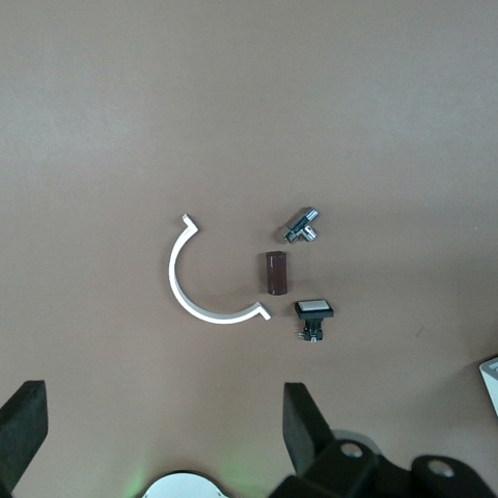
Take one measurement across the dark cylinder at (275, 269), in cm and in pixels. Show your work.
Real size ≈ 6.4 cm
Opposite edges: (275, 251), (277, 294)
Size in pixels = √((277 − 275)² + (294 − 251)²) = 43 px
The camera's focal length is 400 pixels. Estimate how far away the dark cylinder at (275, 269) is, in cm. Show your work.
Distance = focal length × real size / size in pixels = 400 × 6.4 / 43 = 59.5 cm
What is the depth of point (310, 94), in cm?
55.6
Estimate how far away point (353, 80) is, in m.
0.551
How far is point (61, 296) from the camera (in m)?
0.622
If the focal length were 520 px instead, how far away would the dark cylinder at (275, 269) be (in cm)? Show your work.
Distance = focal length × real size / size in pixels = 520 × 6.4 / 43 = 77.4 cm
